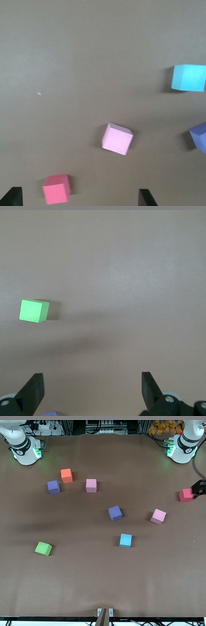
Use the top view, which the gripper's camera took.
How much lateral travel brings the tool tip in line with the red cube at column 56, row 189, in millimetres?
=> left 93
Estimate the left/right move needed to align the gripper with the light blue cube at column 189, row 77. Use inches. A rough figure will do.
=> right 10
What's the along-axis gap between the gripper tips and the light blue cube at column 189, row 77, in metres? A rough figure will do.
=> 0.32
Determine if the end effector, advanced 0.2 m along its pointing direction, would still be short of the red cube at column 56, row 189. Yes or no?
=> Yes.
